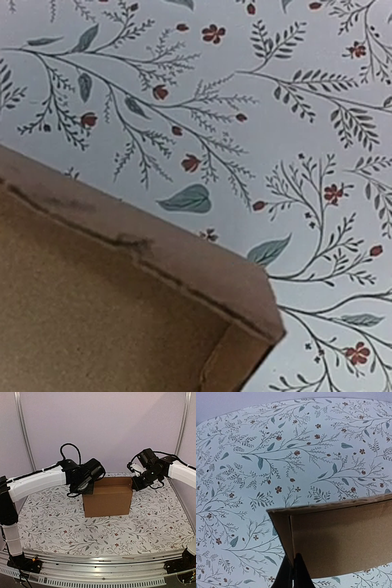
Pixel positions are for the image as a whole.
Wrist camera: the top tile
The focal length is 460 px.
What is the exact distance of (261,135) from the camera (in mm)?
306

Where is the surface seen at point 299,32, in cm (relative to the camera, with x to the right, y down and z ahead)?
(7.7, -12.1, 32.3)

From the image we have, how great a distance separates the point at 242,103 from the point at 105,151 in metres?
0.099

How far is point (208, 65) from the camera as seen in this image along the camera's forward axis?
1.044ft

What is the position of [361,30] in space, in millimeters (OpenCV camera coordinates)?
(127, -127, 323)

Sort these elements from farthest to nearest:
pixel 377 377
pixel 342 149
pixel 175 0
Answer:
pixel 175 0 → pixel 342 149 → pixel 377 377

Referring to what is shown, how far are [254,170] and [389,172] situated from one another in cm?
9.5

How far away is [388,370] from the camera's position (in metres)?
0.273

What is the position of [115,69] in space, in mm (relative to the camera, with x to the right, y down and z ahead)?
(-57, -91, 319)

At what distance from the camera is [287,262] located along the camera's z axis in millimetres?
289

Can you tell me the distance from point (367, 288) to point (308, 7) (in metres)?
0.210

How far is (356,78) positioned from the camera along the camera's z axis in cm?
31.5

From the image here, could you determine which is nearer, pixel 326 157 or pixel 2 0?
pixel 326 157

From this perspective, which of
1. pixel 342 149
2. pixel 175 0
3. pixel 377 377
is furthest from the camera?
pixel 175 0

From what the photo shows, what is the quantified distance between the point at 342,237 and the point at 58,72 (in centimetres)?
23.0

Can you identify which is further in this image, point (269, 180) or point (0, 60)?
point (0, 60)

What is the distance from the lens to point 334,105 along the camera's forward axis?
31.0 centimetres

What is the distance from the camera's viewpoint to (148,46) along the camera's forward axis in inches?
12.70

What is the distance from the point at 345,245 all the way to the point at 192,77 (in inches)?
6.06

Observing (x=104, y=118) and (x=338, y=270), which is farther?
(x=104, y=118)

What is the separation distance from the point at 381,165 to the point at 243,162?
0.096 m

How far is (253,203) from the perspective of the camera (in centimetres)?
29.7

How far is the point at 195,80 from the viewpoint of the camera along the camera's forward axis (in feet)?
1.037
